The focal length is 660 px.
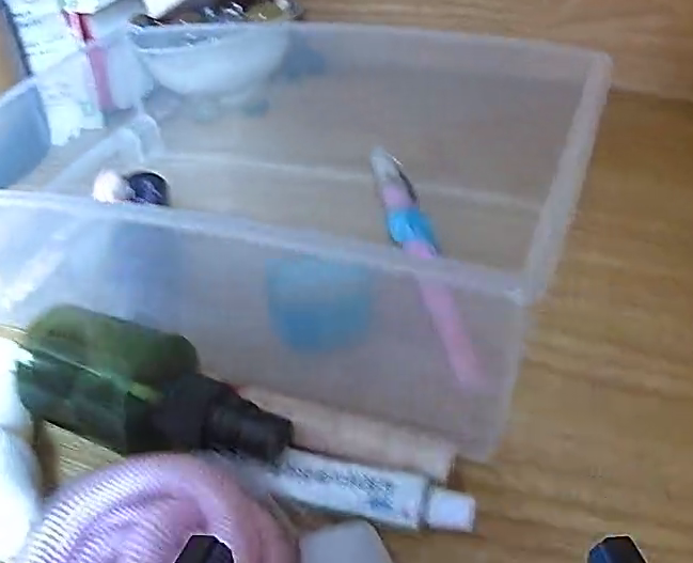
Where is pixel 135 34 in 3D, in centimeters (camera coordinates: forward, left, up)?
(32.7, 11.4, 13.5)

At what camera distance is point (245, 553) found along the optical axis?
0.150 m

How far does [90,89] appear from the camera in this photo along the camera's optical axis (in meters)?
0.323

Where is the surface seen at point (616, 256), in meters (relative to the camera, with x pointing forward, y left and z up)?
(0.257, -0.111, 0.013)

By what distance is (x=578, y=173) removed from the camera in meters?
0.173

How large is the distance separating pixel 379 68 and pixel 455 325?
171 millimetres

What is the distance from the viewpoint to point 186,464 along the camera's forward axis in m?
0.168

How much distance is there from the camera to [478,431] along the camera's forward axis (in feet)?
0.584

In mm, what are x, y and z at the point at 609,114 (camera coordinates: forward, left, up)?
(360, -151, 103)

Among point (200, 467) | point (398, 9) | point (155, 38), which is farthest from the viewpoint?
point (398, 9)

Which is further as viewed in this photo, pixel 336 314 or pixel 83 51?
pixel 83 51

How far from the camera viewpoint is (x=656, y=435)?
18.7 centimetres

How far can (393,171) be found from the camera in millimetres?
297

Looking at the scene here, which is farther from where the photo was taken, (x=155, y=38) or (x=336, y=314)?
(x=155, y=38)

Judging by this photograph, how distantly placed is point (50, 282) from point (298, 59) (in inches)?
6.07

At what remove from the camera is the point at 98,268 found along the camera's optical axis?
0.201 meters

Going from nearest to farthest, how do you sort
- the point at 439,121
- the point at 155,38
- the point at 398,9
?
1. the point at 439,121
2. the point at 155,38
3. the point at 398,9

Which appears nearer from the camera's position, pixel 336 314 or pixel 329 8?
pixel 336 314

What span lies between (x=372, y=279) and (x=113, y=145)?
9.80 inches

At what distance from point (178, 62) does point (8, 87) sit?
0.117 m

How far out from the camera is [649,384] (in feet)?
0.668

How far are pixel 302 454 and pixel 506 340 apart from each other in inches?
2.68

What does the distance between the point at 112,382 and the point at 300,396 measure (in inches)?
2.28
